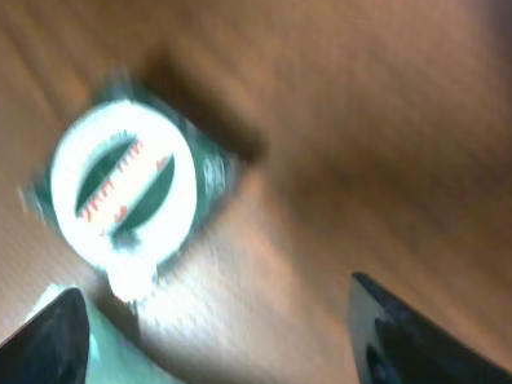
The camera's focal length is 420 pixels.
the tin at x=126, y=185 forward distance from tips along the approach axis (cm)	6
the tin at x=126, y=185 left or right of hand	left
